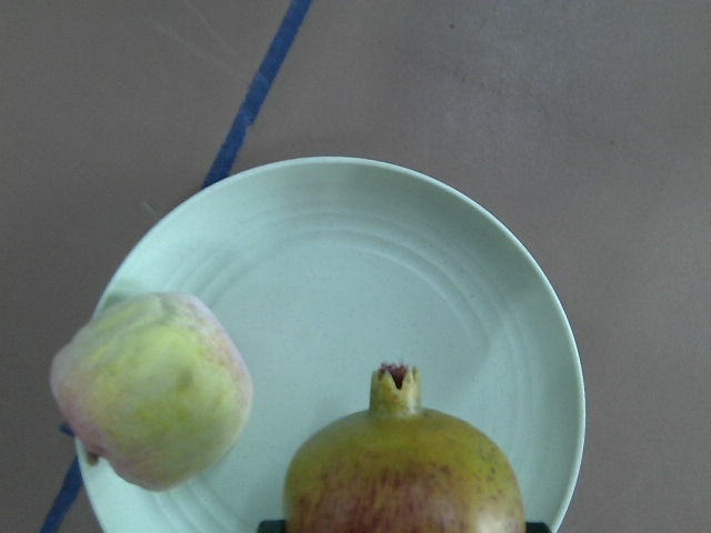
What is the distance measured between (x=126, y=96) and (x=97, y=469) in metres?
0.199

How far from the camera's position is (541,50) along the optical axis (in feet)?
0.944

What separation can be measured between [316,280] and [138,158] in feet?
0.408

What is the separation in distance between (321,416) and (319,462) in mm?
102

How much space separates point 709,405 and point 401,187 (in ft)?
0.680

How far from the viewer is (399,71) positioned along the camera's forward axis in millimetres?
287

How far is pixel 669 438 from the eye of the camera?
11.00 inches

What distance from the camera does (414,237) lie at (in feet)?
0.883

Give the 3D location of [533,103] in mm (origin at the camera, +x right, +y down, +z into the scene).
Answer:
(100, -90, 287)

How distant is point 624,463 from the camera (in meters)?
0.279

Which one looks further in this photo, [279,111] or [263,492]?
[279,111]

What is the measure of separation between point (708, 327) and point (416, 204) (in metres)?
0.177

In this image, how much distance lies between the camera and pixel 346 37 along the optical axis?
288 millimetres

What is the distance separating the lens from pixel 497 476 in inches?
6.17

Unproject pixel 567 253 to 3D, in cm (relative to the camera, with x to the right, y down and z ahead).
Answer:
(11.6, -0.6, 28.2)

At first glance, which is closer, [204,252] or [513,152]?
[204,252]

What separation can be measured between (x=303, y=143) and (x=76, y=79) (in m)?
0.137

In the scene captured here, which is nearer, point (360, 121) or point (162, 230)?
point (162, 230)

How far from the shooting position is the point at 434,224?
0.266 meters

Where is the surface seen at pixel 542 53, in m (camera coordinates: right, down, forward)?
(0.105, -0.119, 0.288)

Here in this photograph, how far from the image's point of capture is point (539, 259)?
0.922 feet
